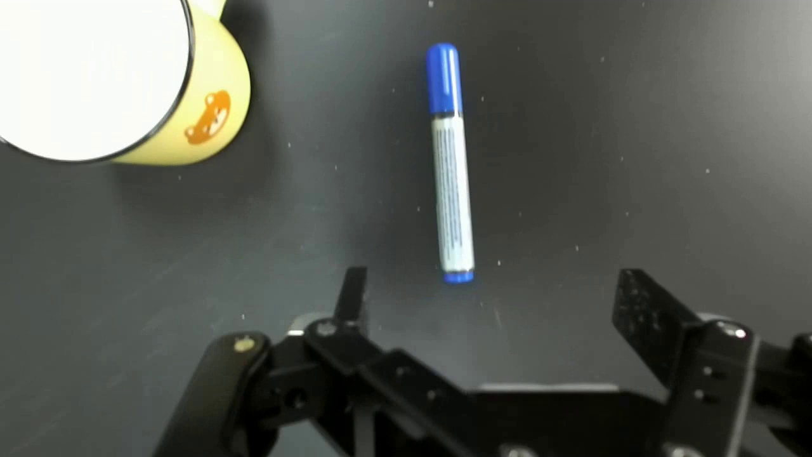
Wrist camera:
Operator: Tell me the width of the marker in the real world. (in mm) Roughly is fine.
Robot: 17 mm
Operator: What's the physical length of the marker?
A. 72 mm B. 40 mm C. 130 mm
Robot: C. 130 mm
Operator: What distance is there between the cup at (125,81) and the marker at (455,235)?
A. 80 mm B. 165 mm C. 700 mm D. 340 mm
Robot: B. 165 mm
